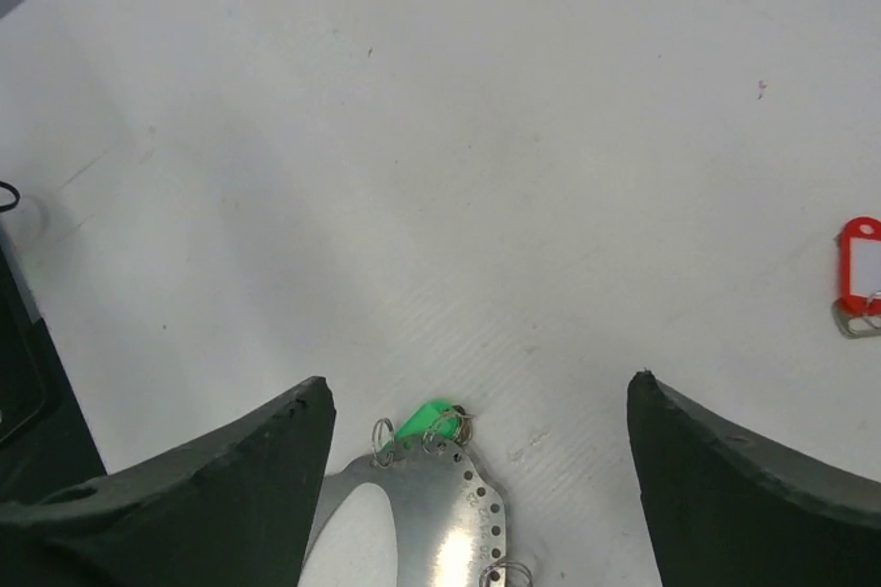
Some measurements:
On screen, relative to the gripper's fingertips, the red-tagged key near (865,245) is higher.
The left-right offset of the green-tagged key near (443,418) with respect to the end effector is 2 cm to the left.
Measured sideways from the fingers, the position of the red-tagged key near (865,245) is 17 cm to the right.
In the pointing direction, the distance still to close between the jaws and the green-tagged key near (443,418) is 6 cm.
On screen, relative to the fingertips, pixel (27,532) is lower.
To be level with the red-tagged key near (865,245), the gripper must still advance 11 cm.
